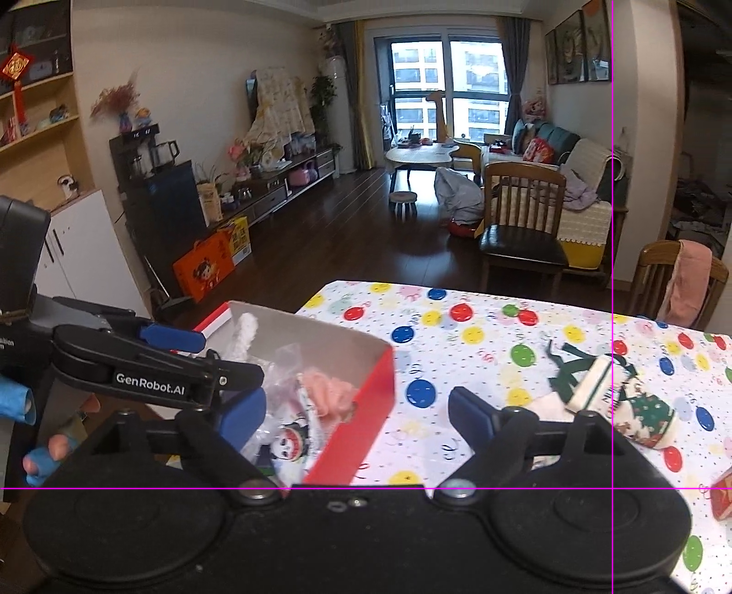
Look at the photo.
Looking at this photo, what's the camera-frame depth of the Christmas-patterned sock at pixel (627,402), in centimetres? 33 centimetres
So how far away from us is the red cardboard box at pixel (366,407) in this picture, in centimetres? 35 centimetres
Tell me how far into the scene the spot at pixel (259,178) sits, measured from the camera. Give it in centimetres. 291 centimetres
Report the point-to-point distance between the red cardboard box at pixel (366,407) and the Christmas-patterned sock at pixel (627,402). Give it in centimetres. 34 centimetres
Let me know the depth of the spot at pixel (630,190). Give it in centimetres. 140 centimetres
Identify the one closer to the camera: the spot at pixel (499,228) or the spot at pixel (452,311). the spot at pixel (452,311)
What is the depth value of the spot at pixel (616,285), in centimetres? 172 centimetres
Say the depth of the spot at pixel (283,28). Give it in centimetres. 290 centimetres
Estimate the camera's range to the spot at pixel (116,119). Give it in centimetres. 155 centimetres
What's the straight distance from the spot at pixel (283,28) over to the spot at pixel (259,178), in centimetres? 209 centimetres
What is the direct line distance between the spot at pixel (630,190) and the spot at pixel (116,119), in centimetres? 321 centimetres
